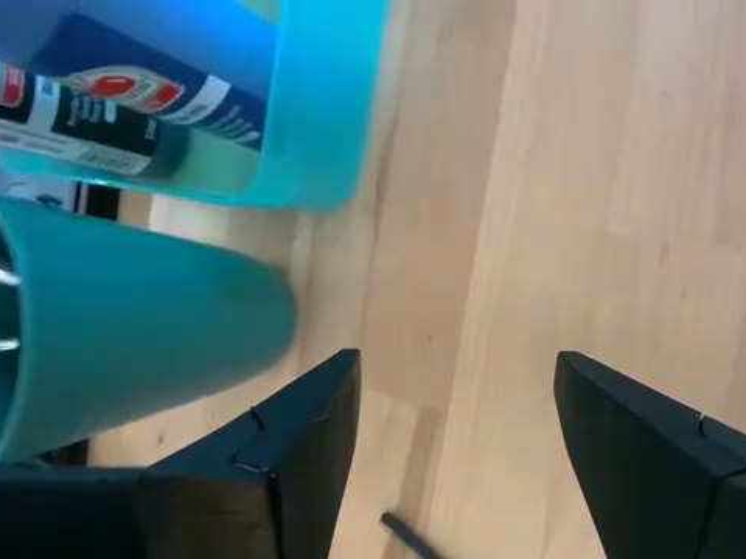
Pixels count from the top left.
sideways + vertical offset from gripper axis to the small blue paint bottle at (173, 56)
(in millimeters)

83 left, 69 up

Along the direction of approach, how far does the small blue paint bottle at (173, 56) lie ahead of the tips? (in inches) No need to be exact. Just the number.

3

